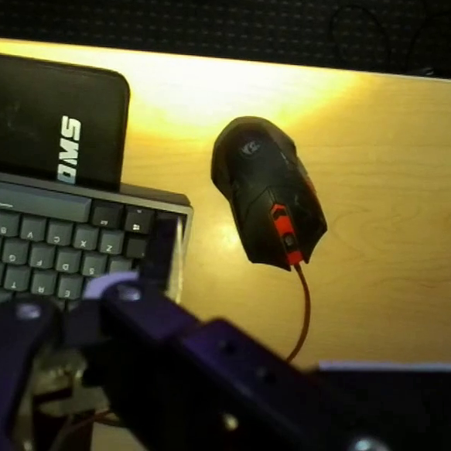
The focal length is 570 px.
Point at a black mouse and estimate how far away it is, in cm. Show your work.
Pixel: (261, 179)
Edge pixels: (233, 119), (299, 262)
Apparent size = √((299 - 233)² + (262 - 119)²) = 157 px
True size ≈ 12.2 cm
Depth = focal length · true size / apparent size = 570 · 12.2 / 157 = 44.3 cm
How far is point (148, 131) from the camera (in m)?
0.440
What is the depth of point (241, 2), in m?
1.179
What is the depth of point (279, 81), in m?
0.445
